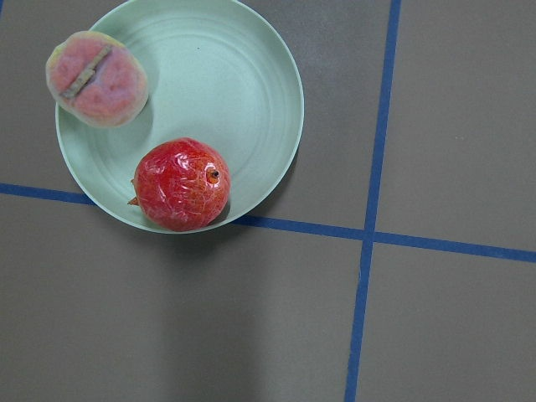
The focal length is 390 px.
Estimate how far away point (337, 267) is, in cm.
37.4
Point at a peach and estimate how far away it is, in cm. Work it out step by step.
Location: (95, 79)
Opposite edges: (74, 114), (122, 44)
Size in the image = √((122 − 74)² + (114 − 44)²) = 85 px
True size ≈ 7.2 cm
Depth = focal length × true size ÷ size in the image = 390 × 7.2 ÷ 85 = 33.0 cm
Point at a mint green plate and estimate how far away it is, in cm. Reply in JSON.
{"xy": [226, 90], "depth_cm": 38.4}
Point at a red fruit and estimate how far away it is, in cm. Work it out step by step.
Location: (181, 182)
Opposite edges: (139, 162), (224, 205)
Size in the image = √((224 − 139)² + (205 − 162)²) = 95 px
True size ≈ 7.8 cm
Depth = focal length × true size ÷ size in the image = 390 × 7.8 ÷ 95 = 32.0 cm
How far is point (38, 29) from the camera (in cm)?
39.7
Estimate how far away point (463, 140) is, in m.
0.380
